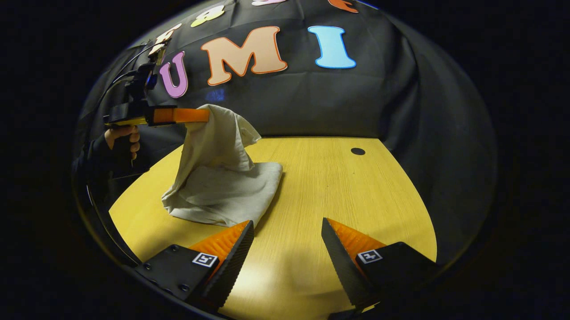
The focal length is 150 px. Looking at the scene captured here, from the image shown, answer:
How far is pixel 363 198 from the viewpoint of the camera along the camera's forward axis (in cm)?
29.1

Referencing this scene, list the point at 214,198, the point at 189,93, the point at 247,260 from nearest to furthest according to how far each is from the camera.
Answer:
the point at 247,260, the point at 214,198, the point at 189,93

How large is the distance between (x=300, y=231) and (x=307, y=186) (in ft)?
0.47

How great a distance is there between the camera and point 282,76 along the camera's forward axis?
1.525ft

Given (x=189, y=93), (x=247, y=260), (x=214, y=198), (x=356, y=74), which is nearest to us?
(x=247, y=260)

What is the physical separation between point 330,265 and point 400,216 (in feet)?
0.64

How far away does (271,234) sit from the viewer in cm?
24.4

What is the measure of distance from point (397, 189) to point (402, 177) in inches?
2.72

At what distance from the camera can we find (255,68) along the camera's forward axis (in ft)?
1.48

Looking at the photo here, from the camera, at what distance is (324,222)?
14.1cm

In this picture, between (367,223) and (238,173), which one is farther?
(238,173)

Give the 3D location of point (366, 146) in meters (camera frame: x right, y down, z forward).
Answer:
(0.318, -0.075, 0.496)

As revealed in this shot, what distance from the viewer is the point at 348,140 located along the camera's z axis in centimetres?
55.5

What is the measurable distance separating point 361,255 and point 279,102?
0.60 m

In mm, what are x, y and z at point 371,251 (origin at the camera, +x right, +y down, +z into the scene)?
(58, 68, 65)

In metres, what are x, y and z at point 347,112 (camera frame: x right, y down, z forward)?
(0.252, -0.236, 0.507)

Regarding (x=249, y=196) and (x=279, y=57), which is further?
(x=279, y=57)

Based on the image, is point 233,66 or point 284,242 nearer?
point 284,242

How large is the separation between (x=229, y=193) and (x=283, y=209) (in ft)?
0.43

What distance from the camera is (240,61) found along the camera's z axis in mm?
428

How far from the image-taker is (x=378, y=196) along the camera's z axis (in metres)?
0.28

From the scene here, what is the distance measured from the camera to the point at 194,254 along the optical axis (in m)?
0.06

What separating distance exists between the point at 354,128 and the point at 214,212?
606 mm
